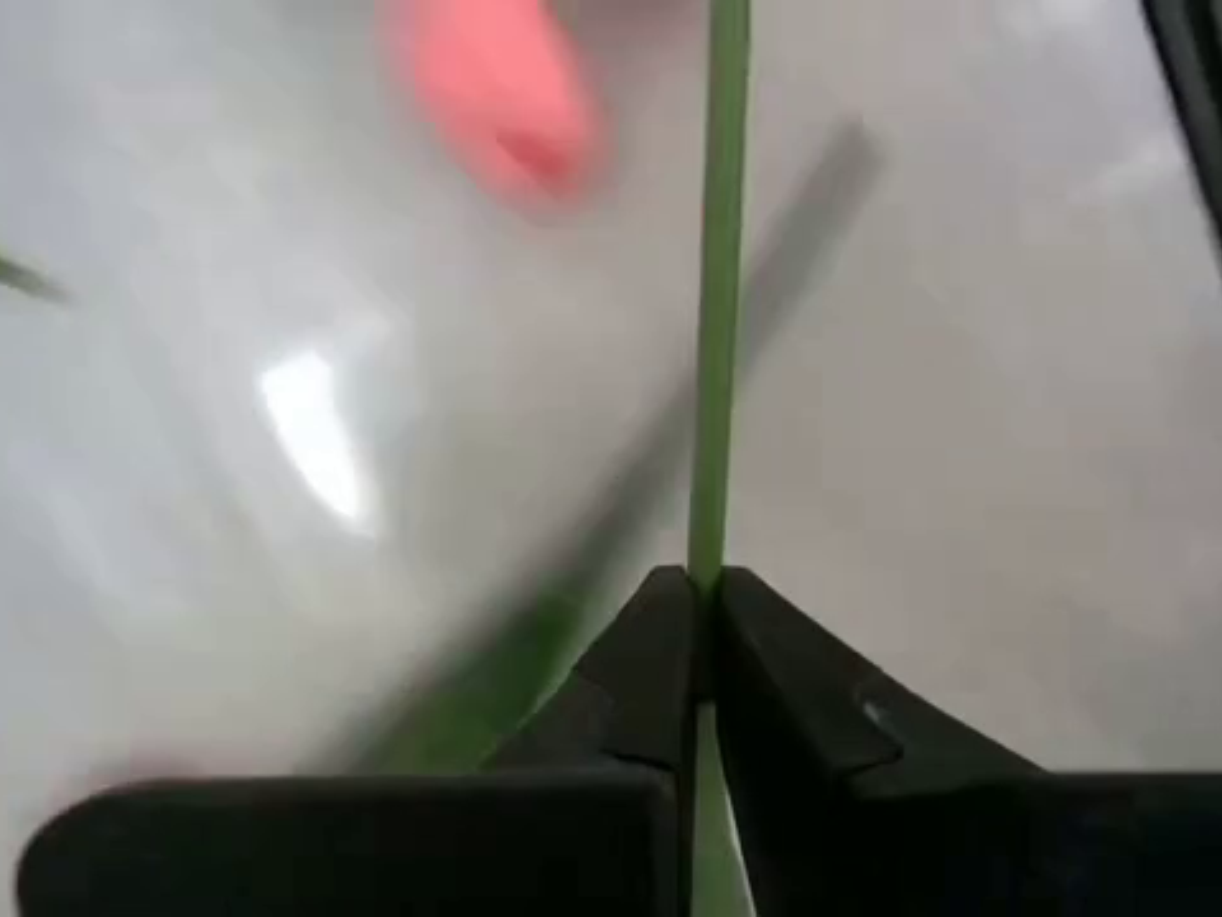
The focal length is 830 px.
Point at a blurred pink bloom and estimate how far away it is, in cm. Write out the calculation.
Position in the image: (492, 95)
Edges: (434, 125), (575, 54)
Size in the image = sqrt((575 - 434)^2 + (125 - 54)^2) = 158 px
Real size ≈ 3.1 cm
Depth = focal length * real size / size in the image = 830 * 3.1 / 158 = 16.3 cm
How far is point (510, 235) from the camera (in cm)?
18.5
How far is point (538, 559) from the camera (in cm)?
19.3
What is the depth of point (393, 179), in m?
0.18
